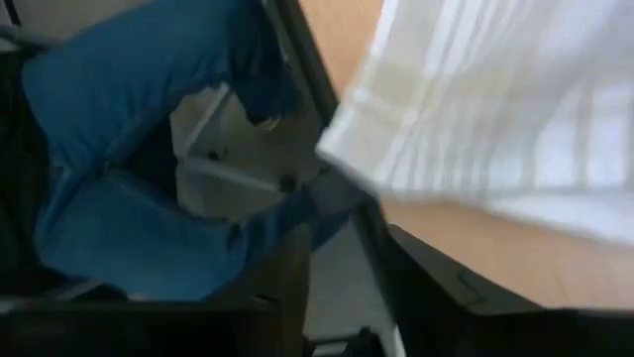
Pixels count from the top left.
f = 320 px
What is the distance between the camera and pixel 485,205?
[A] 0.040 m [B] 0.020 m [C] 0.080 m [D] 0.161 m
D
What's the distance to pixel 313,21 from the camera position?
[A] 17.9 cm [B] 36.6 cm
A
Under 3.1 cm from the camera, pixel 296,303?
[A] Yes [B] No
B
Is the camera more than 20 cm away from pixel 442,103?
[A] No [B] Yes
A
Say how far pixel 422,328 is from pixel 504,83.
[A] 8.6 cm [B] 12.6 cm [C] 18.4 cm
B
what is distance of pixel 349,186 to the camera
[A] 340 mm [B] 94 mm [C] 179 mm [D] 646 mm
C
